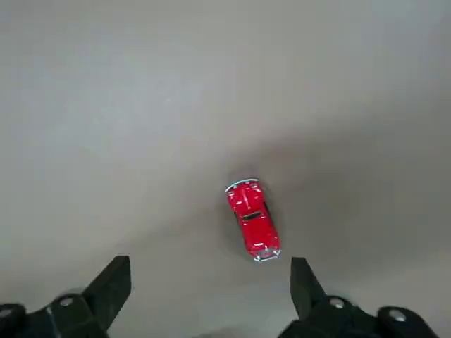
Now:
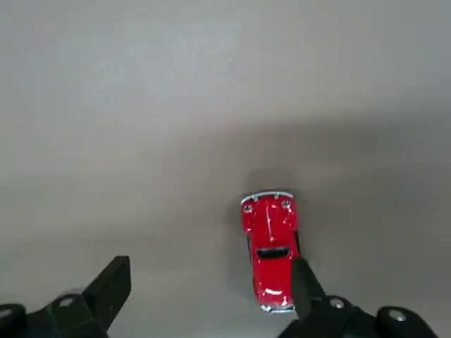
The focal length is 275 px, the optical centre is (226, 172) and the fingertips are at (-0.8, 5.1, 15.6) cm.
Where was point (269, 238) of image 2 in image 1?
[247, 208]
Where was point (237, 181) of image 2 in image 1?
[220, 179]
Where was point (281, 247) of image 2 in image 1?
[255, 212]
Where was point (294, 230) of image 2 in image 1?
[263, 201]
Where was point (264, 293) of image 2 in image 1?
[251, 246]
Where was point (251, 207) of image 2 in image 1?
[233, 192]
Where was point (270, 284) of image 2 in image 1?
[254, 238]
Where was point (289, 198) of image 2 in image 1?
[256, 182]
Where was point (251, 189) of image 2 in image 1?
[231, 182]
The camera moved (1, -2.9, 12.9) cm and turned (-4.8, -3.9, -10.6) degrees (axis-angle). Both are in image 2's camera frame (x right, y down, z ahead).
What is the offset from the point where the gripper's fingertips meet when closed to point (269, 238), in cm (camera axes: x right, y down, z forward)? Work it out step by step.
Same point in image 1: (247, 208)
Lens distortion: small
Corrected for the turn = (247, 208) rotated by (4.8, 3.9, 10.6) degrees = (261, 190)
Parallax in y = 190 - 238 = -48 px
Pixels from centre = 190 - 172 = 18 px
Depth = (focal length · move down - pixels from centre · move ahead) / parallax = (275 · (-2.9) - 18 · 12.9) / (-48) = (-797.5 - 232.2) / (-48) = -1029.7 / (-48) = 21.5 cm
Right of the camera = (x - centre x) · depth / focal length = (269 - 226) · 21.5 / 275 = 3.4 cm
Down from the camera = (y - centre y) · depth / focal length = (238 - 172) · 21.5 / 275 = 5.2 cm
From the fingertips = (right, down, depth) - fingertips = (3.4, 5.2, 21.5) - (-0.8, 5.1, 15.6) = (4.2, 0.1, 5.9) cm
Is that point where the fingertips would close? no
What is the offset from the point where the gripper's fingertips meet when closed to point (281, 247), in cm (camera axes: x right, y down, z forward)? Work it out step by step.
Same point in image 1: (255, 212)
Lens distortion: small
Corrected for the turn = (255, 212) rotated by (4.8, 3.9, 10.6) degrees = (268, 195)
Parallax in y = 195 - 247 = -52 px
Pixels from centre = 195 - 172 = 23 px
Depth = (focal length · move down - pixels from centre · move ahead) / parallax = (275 · (-2.9) - 23 · 12.9) / (-52) = (-797.5 - 296.7) / (-52) = -1094.2 / (-52) = 21.0 cm
Right of the camera = (x - centre x) · depth / focal length = (281 - 226) · 21.0 / 275 = 4.2 cm
Down from the camera = (y - centre y) · depth / focal length = (247 - 172) · 21.0 / 275 = 5.7 cm
From the fingertips = (right, down, depth) - fingertips = (4.2, 5.7, 21.0) - (-0.8, 5.1, 15.6) = (5.0, 0.6, 5.4) cm
Is that point where the fingertips would close? no
